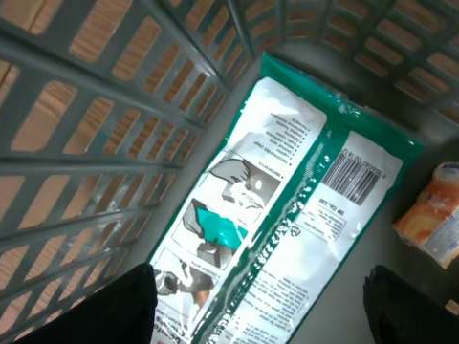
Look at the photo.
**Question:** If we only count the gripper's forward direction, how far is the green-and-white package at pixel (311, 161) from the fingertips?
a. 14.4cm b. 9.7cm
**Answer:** a. 14.4cm

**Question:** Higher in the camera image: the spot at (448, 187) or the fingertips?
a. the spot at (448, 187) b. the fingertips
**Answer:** a. the spot at (448, 187)

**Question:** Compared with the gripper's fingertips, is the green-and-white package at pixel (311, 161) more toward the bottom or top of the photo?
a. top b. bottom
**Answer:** a. top

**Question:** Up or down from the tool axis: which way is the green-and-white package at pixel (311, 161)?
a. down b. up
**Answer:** a. down

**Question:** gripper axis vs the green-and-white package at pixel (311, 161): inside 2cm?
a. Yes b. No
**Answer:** b. No

